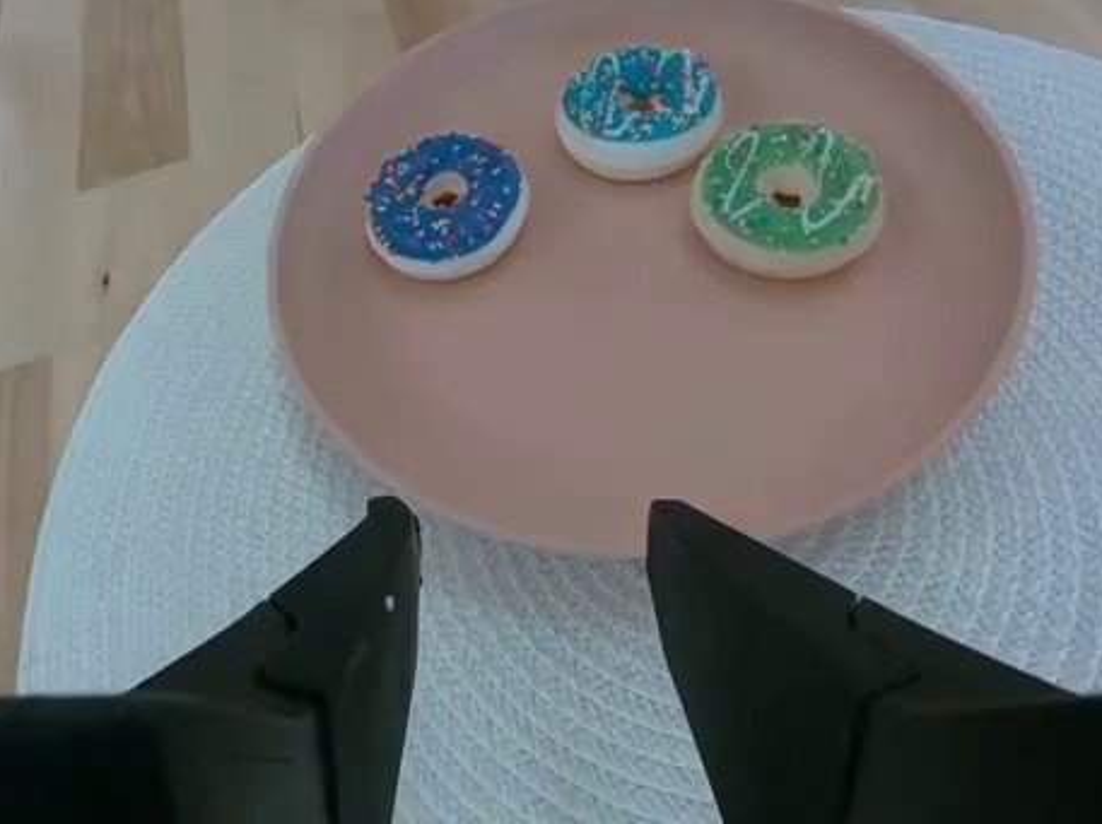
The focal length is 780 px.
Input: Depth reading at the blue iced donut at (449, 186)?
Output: Somewhere near 23.2 cm.
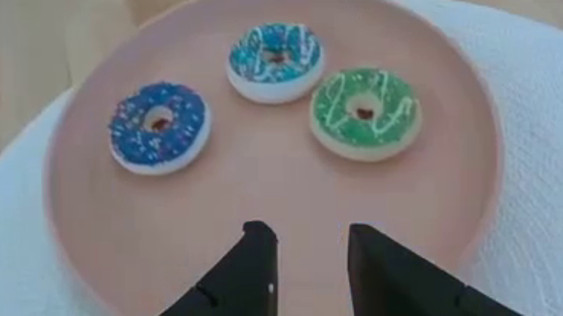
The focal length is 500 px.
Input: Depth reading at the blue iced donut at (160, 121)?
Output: Somewhere near 23.2 cm.
